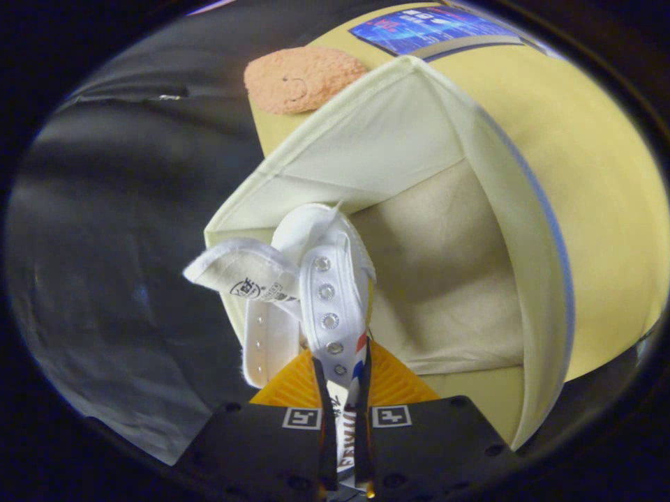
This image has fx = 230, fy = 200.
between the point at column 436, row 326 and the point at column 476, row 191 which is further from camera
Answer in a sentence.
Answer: The farther one is the point at column 436, row 326.
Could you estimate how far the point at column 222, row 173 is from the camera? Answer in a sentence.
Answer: The point at column 222, row 173 sits about 43.2 cm away.
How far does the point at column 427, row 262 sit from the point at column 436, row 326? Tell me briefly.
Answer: Best guess: 8.9 cm.
